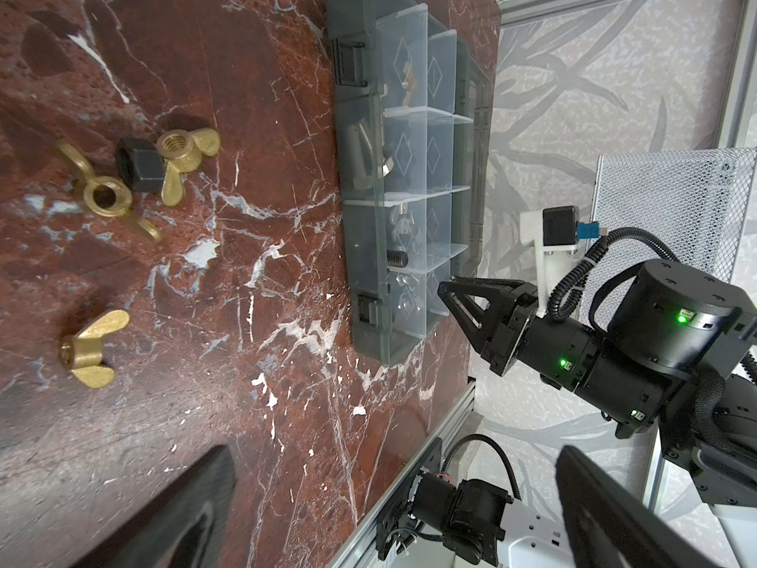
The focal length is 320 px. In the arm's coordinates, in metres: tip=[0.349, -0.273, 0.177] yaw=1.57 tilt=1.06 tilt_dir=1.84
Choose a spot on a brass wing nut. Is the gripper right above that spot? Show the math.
Brass wing nut: pixel (83, 346)
Going straight down, the gripper lands at: (143, 346)
Gap right in the picture: about -0.026 m
Gap up in the picture: about 0.013 m
Picture right, in the arm's axes = (cos(yaw), sin(yaw)) = (cos(1.57), sin(1.57)) = (0.001, 1.000)
Picture up, in the arm's axes = (-sin(yaw), cos(yaw)) = (-1.000, 0.001)
Move = gap right * picture right + gap up * picture up = -0.026 * (0.001, 1.000) + 0.013 * (-1.000, 0.001) = (-0.013, -0.026) m
Target = tip + move = (0.349, -0.273) + (-0.013, -0.026) = (0.336, -0.299) m
Length of the move = sqrt((-0.013)^2 + (-0.026)^2) = 0.029 m
Lined up (within 0.02 m)? 0.029 >= 0.02, so no
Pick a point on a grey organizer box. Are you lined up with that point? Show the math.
Grey organizer box: pixel (417, 115)
Going straight down, the gripper lands at: (143, 346)
Gap right in the picture: about 0.212 m
Gap up in the picture: about 0.143 m
Picture right, in the arm's axes = (cos(yaw), sin(yaw)) = (cos(1.57), sin(1.57)) = (0.001, 1.000)
Picture up, in the arm's axes = (-sin(yaw), cos(yaw)) = (-1.000, 0.001)
Move = gap right * picture right + gap up * picture up = 0.212 * (0.001, 1.000) + 0.143 * (-1.000, 0.001) = (-0.143, 0.212) m
Target = tip + move = (0.349, -0.273) + (-0.143, 0.212) = (0.206, -0.061) m
Length of the move = sqrt((-0.143)^2 + 0.212^2) = 0.256 m
Lined up (within 0.02 m)? 0.256 >= 0.02, so no
